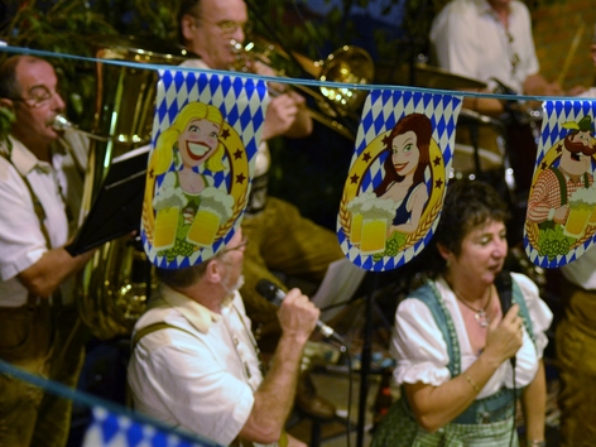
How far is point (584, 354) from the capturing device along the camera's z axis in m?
7.11

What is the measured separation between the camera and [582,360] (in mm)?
7121

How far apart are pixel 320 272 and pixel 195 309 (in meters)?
2.61

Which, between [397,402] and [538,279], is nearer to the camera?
[397,402]

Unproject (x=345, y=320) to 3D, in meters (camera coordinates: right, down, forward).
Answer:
(0.20, 0.40, 8.99)

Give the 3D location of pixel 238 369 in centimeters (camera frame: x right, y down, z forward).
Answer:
(-16, 38, 563)

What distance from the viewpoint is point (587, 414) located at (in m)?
7.12

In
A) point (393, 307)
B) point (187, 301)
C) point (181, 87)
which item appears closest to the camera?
point (181, 87)

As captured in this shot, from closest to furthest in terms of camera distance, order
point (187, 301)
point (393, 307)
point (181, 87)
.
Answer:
point (181, 87) < point (187, 301) < point (393, 307)

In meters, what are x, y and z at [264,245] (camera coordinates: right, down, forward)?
(-0.12, 0.08, 7.84)

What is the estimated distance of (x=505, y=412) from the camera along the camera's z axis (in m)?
5.95

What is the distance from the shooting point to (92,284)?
20.6 feet

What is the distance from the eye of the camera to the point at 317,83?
4.38 metres

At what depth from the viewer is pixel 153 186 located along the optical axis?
456 centimetres

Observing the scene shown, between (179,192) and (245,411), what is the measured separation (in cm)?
84

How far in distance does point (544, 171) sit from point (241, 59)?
2152 mm

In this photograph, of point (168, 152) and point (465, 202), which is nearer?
point (168, 152)

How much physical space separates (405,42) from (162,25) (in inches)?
35.7

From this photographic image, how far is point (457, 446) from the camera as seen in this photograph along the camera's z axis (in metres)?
5.77

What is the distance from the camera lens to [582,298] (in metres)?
7.06

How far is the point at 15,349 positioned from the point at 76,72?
4.16ft

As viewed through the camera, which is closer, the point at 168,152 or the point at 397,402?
the point at 168,152

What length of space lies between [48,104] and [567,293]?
1929 millimetres
